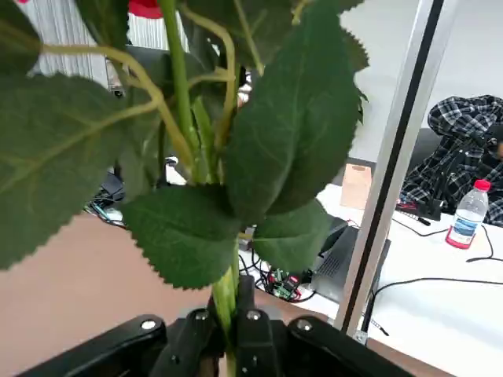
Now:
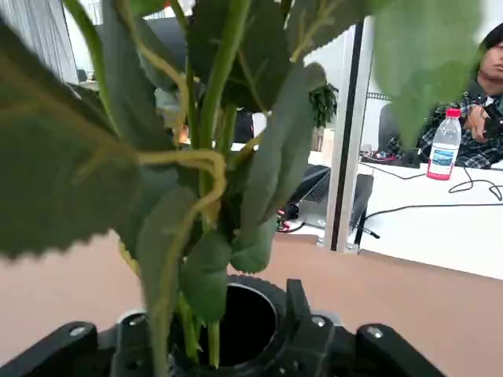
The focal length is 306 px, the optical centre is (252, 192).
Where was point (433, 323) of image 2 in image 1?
out of view
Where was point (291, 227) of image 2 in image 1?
[302, 295]
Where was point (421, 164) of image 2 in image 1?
[442, 215]
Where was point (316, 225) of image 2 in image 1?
[328, 296]
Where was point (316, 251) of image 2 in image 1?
hidden
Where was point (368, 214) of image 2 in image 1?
[380, 286]
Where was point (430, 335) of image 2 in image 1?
out of view
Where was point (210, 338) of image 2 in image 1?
out of view
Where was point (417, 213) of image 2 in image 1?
[431, 289]
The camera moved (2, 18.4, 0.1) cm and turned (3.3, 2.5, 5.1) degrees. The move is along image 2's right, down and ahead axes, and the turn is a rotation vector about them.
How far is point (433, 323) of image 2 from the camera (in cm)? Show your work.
Match in image 1: out of view, so can't triangulate
Depth: about 40.5 cm
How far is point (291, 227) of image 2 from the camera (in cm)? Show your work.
Match in image 1: (302, 295)
Lens distortion: small
Without the rotation = (302, 295) rotated by (-3.3, -2.5, -5.1) degrees = (299, 310)
Disparity in y = 310 - 227 = 83 px
Pixels from centre = 310 - 192 = 118 px
Depth = (focal length * move down - pixels from centre * move ahead) / disparity = (306 * 18.4 - 118 * 0.1) / 83 = (5630.4 - 11.8) / 83 = 5618.6 / 83 = 67.7 cm
